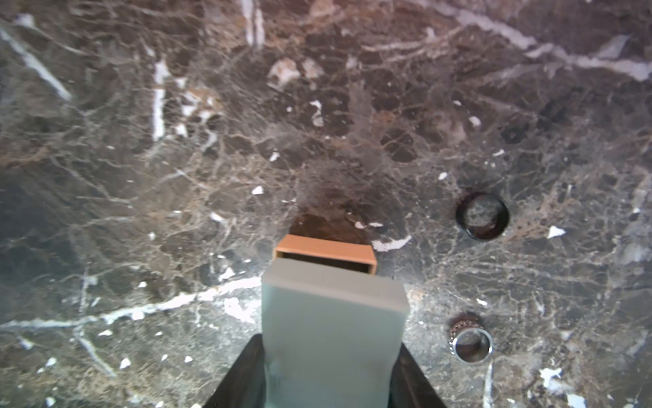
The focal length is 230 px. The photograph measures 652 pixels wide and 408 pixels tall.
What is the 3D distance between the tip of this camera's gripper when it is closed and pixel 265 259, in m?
0.057

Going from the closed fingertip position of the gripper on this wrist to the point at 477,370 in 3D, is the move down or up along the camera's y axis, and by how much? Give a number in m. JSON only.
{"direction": "down", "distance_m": 0.038}

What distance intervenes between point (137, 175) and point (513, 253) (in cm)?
21.6

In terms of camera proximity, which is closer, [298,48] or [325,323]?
[325,323]

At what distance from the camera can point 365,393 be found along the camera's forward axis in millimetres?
79

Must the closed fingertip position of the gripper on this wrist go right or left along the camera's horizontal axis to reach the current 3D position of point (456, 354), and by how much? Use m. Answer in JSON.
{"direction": "right", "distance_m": 0.075}

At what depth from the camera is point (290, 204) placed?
0.129 m

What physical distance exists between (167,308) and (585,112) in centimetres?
25.1

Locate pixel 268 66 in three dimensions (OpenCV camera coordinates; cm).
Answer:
(-2.8, -6.9, 11.9)

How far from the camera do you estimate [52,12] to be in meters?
0.123

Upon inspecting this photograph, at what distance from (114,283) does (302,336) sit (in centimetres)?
14.1

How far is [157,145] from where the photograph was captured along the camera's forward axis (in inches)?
5.10

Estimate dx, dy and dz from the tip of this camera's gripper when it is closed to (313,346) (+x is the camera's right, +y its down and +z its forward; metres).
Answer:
(-0.004, -0.007, -0.016)

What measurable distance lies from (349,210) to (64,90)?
17.2 cm

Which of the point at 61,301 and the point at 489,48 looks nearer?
the point at 489,48

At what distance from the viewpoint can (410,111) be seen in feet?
0.385

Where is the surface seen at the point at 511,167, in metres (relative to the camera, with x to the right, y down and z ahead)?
(0.097, -0.020, 0.118)

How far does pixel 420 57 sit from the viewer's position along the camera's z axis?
0.113 meters

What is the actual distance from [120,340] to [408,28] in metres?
0.243

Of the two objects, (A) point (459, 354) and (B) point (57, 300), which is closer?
(A) point (459, 354)

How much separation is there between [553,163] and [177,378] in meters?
0.252

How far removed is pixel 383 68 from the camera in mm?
115

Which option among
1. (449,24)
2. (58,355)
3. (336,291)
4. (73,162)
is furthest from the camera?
(58,355)

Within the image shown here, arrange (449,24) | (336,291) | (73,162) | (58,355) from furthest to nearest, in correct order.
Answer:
1. (58,355)
2. (73,162)
3. (449,24)
4. (336,291)

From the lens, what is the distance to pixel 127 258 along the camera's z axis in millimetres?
142

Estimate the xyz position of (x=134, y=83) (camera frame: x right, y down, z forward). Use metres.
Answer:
(-0.103, -0.064, 0.125)

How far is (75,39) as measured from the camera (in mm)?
124
